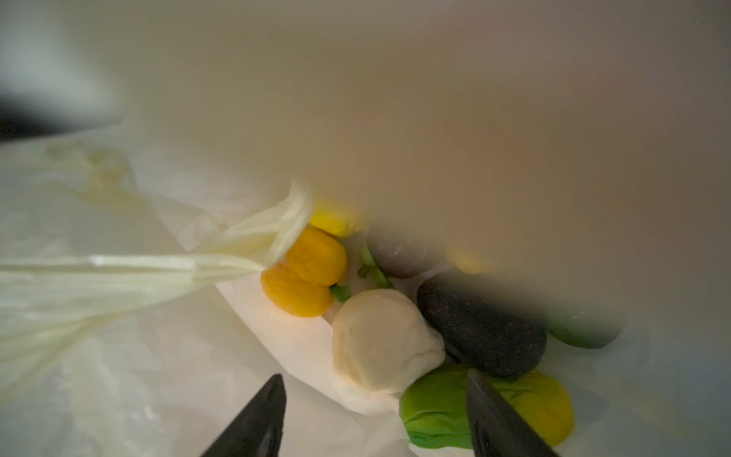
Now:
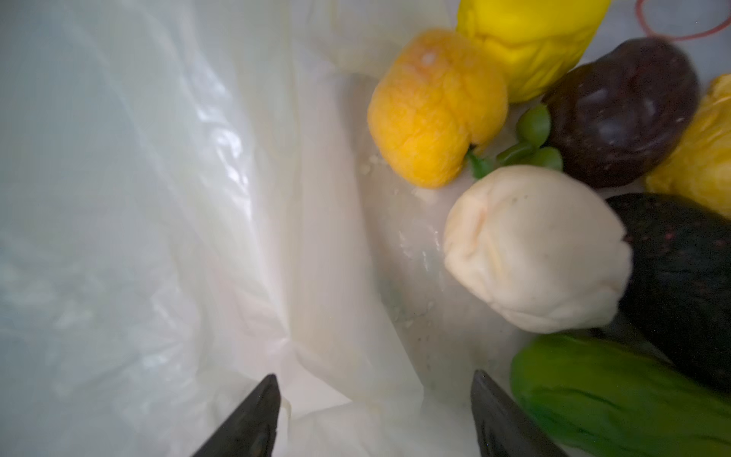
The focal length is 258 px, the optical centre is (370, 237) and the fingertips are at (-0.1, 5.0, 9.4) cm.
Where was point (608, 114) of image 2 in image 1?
[394, 251]
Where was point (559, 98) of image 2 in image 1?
[371, 241]
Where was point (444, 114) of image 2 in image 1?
[302, 286]
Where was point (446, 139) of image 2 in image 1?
[309, 296]
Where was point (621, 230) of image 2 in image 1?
[412, 321]
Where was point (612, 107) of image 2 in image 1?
[394, 248]
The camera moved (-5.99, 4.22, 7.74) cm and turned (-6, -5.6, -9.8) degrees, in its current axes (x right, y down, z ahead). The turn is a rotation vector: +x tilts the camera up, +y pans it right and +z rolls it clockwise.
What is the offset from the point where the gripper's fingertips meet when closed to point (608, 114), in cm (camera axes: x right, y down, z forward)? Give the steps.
In image 1: (394, 251)
Lens distortion: small
Without the rotation = (394, 251) rotated by (6, 5.6, 9.8) degrees = (419, 230)
Shift in x = 419 - 608 = -189 px
Pixels from centre = 419 - 370 = 49 px
Depth = (focal length * move right - pixels from centre * move ahead) / shift = (258 * (-5.99) - 49 * 7.74) / (-189) = (-1545.42 - 379.26) / (-189) = -1924.68 / (-189) = 10.2 cm
Right of the camera ~ 9.4 cm
Down from the camera ~ -4.6 cm
Offset = (right, down, depth) - fingertips = (9.4, -4.6, 10.2) - (-0.1, 5.0, 9.4) = (9.5, -9.6, 0.8) cm
Would the fingertips close on that exact spot? no
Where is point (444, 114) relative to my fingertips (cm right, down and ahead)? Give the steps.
In image 1: (302, 286)
Lens distortion: small, but non-square pixels can throw off triangulation
Depth by eye ~ 10.9 cm
Right of the camera ~ 3.1 cm
Down from the camera ~ -4.9 cm
Offset = (right, down, depth) - fingertips = (3.1, -4.9, 10.9) - (-0.1, 5.0, 9.4) = (3.2, -9.9, 1.5) cm
Would the fingertips close on that exact spot? no
